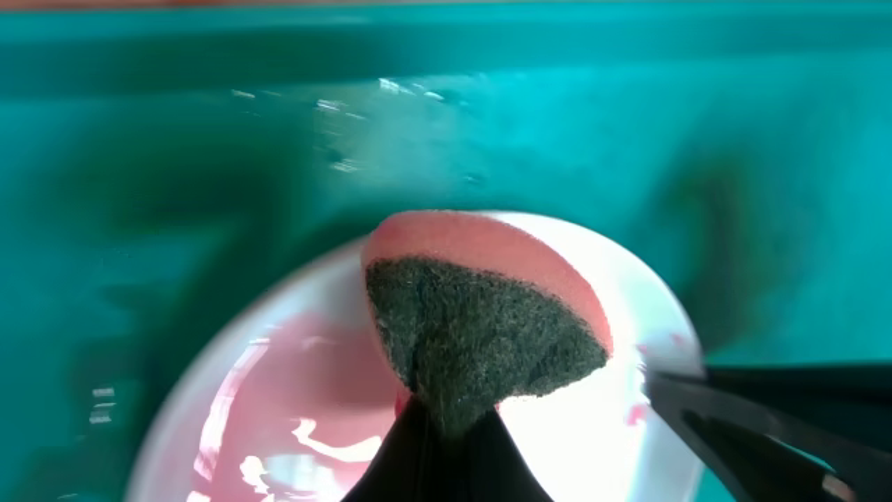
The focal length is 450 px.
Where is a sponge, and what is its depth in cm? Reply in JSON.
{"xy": [491, 321], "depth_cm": 8.2}
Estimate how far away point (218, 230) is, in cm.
12.0
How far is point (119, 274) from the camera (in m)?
0.115
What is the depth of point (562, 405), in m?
0.163
